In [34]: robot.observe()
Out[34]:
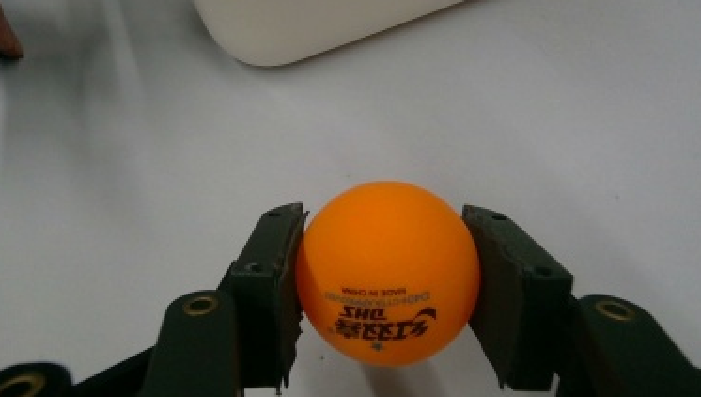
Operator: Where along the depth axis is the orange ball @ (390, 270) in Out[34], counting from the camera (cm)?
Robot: 6.1
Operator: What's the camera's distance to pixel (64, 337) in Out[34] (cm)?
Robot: 14.1
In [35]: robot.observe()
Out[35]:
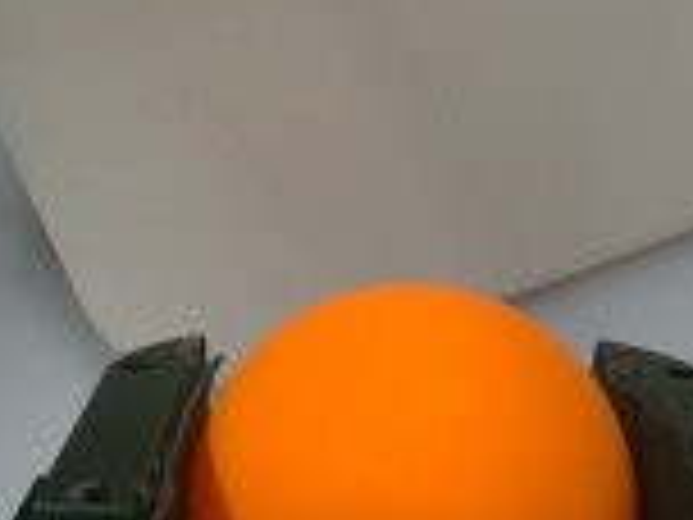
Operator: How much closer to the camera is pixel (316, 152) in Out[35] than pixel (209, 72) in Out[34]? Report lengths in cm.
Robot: 4.5
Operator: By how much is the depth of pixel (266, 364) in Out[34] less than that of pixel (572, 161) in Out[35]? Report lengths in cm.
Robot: 12.7
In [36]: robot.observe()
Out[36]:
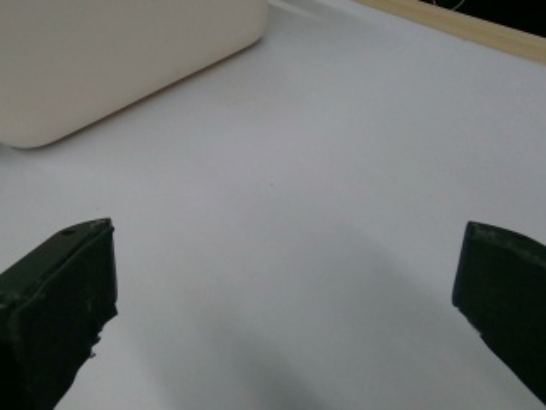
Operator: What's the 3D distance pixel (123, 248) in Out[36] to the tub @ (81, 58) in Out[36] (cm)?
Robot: 12.4
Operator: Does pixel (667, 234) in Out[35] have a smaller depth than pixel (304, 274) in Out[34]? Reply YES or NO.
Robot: NO
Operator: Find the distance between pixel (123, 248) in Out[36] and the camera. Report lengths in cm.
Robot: 19.6
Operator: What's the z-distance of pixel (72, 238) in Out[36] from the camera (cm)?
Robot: 7.4
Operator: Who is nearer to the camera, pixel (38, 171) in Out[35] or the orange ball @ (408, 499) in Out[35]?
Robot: orange ball @ (408, 499) in Out[35]
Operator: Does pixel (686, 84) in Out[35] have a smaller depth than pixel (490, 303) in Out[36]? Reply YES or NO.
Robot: NO
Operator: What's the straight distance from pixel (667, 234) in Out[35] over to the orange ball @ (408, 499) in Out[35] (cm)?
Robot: 18.6
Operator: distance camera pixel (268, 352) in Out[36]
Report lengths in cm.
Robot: 16.0
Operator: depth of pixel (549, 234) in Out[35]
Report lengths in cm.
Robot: 21.2
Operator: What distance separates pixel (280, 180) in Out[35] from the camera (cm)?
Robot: 16.9
